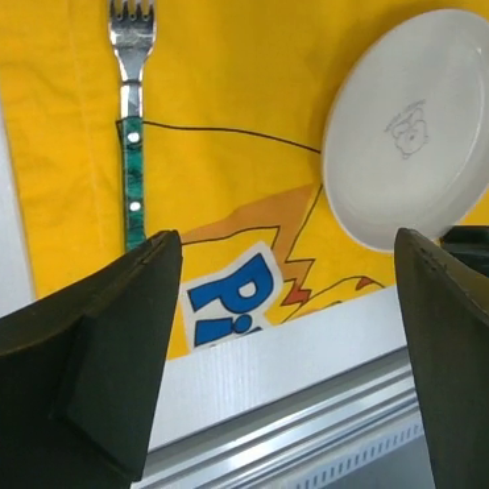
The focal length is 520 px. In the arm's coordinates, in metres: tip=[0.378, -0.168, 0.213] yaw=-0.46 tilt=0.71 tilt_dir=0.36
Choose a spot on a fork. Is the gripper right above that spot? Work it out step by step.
Fork: at (131, 7)
Where the gripper would land: (127, 105)
Gap right in the image ≈ 0.008 m
Gap up in the image ≈ 0.055 m
Image right, in the arm's axes = (cos(yaw), sin(yaw)) = (cos(-0.46), sin(-0.46)) = (0.896, -0.444)
Image up, in the arm's axes = (-sin(yaw), cos(yaw)) = (0.444, 0.896)
Move = gap right × image right + gap up × image up = 0.008 × (0.896, -0.444) + 0.055 × (0.444, 0.896) = (0.032, 0.046) m
Target = tip + move = (0.378, -0.168) + (0.032, 0.046) = (0.410, -0.122) m
Length of the move = √(0.032² + 0.046²) = 0.056 m
Lined up (within 0.02 m)? 0.056 ≥ 0.02, so no
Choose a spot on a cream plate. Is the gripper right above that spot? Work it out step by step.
Cream plate: at (423, 112)
Where the gripper would land: (127, 105)
Gap right in the image ≈ 0.237 m
Gap up in the image ≈ -0.037 m
Image right, in the arm's axes = (cos(yaw), sin(yaw)) = (cos(-0.46), sin(-0.46)) = (0.896, -0.444)
Image up, in the arm's axes = (-sin(yaw), cos(yaw)) = (0.444, 0.896)
Move = gap right × image right + gap up × image up = 0.237 × (0.896, -0.444) + (-0.037) × (0.444, 0.896) = (0.196, -0.138) m
Target = tip + move = (0.378, -0.168) + (0.196, -0.138) = (0.574, -0.306) m
Length of the move = √(0.196² + (-0.138)²) = 0.240 m
Lined up (within 0.02 m)? 0.240 ≥ 0.02, so no
